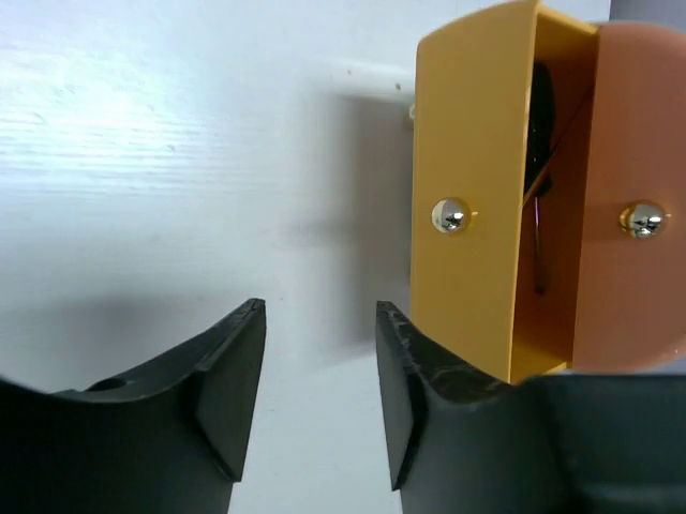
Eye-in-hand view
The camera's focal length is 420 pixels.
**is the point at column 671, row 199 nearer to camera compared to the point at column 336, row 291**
yes

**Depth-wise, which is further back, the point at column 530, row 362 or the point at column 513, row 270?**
the point at column 530, row 362

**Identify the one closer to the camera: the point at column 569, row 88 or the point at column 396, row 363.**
the point at column 396, row 363

